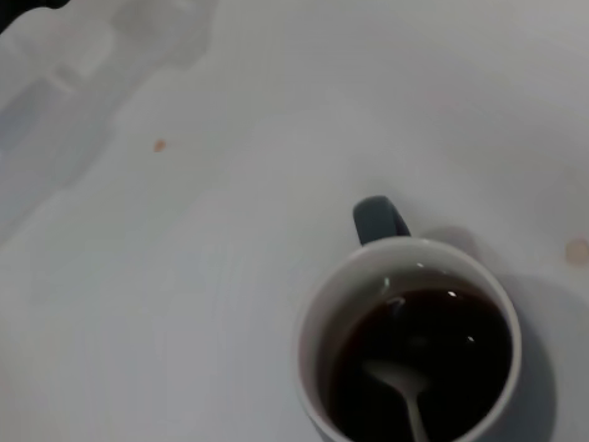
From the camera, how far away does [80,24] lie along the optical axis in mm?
528

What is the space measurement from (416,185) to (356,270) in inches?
3.76

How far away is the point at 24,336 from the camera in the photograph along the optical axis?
418 mm

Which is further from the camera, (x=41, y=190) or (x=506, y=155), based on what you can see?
(x=41, y=190)

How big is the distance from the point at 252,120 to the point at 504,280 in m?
0.172

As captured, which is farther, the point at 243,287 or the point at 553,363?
the point at 243,287

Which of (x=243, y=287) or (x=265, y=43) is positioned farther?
(x=265, y=43)

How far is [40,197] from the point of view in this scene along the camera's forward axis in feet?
1.522

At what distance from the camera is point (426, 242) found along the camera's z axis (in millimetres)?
281

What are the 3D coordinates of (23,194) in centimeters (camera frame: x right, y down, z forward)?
(-16.8, -1.7, 47.1)

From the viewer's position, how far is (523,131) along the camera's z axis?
366 millimetres

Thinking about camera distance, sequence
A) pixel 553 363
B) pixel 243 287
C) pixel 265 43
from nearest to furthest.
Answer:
1. pixel 553 363
2. pixel 243 287
3. pixel 265 43

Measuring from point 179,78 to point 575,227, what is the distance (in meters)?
0.253

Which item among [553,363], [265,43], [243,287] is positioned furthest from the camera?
[265,43]

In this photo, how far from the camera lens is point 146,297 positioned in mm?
401

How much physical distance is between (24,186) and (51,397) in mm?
145

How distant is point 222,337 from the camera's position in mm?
373

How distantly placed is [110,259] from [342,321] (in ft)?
0.559

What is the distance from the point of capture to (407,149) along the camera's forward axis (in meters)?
0.385

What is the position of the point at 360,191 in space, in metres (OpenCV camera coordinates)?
(0.033, -0.015, 0.383)

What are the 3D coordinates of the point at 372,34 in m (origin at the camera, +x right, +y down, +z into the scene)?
(0.044, -0.105, 0.428)

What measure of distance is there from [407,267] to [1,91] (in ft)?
1.157

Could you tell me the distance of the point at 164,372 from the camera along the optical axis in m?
0.375
